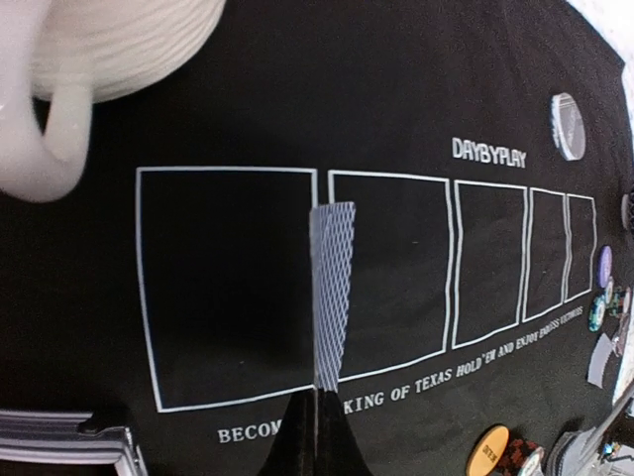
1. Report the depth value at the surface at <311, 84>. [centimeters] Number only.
13.6
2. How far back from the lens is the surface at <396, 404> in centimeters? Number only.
16.0
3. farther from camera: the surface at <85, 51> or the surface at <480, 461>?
surface at <480, 461>
